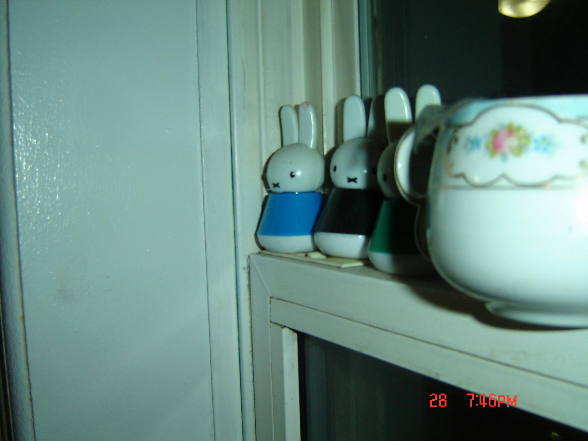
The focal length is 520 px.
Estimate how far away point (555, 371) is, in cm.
20.9
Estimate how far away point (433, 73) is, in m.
0.33
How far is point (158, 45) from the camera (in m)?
0.33
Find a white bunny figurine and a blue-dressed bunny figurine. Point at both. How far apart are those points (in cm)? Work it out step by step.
White bunny figurine: at (395, 208), depth ≈ 28.1 cm
Blue-dressed bunny figurine: at (293, 184), depth ≈ 34.0 cm
Offset across the image ≈ 5.7 cm
Depth offset = 34.0 − 28.1 = 5.9 cm
Distance = √(offset across the image² + depth offset²) = √(5.7² + 5.9²) = 8.2 cm
